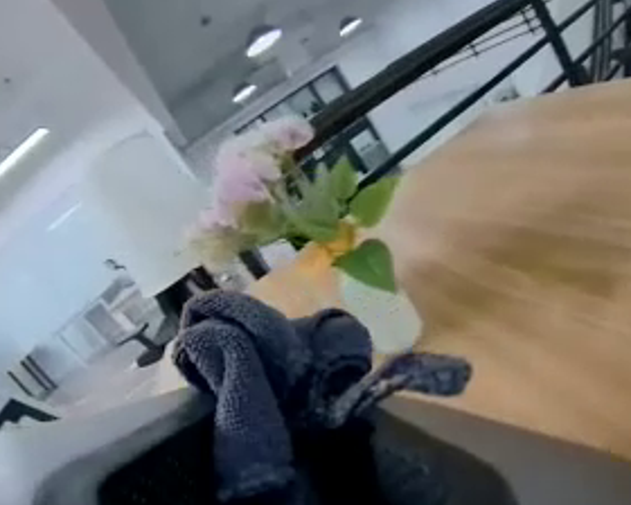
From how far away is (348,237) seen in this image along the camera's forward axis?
332mm

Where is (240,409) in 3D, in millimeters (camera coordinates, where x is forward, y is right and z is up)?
(87, -20, -43)

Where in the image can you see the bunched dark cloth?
[253,388]

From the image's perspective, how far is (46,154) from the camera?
12.981 ft

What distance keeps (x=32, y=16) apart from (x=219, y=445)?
13.453ft

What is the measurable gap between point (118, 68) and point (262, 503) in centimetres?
273.3

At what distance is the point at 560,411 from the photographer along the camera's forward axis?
223mm

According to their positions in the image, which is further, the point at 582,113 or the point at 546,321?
the point at 582,113

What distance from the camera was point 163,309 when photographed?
1.698 metres

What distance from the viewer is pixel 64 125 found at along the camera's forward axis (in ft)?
12.936

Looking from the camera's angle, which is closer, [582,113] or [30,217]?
[582,113]

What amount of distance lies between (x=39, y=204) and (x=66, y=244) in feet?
2.445

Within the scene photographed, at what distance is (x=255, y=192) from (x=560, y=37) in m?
1.566

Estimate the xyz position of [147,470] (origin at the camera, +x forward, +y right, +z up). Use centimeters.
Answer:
(8.2, -4.6, -6.3)

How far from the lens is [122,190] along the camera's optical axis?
1.134 ft

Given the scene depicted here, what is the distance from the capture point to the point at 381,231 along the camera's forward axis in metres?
0.687

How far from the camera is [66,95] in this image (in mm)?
3721

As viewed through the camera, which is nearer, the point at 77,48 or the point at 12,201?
the point at 77,48
